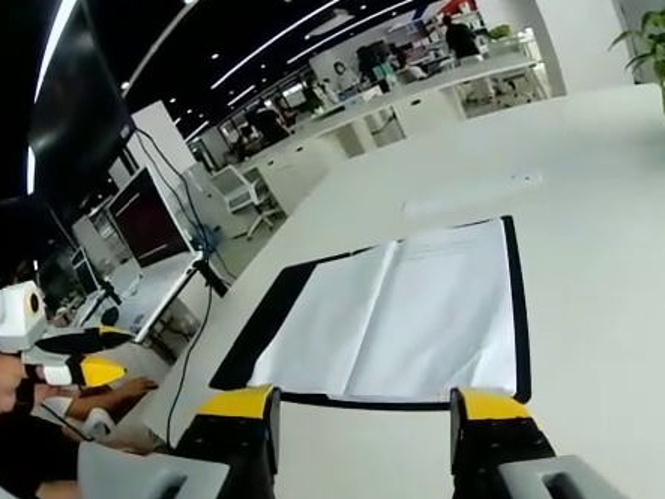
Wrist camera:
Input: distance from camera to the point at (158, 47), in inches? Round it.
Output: About 105in.
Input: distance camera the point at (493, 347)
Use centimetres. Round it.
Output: About 28cm.
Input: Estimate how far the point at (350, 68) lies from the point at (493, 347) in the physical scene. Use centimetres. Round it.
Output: About 640cm.
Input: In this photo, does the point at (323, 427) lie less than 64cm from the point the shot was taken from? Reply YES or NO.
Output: YES.
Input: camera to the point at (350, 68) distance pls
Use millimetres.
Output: About 5522mm.
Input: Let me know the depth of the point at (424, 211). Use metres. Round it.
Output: About 0.61m.
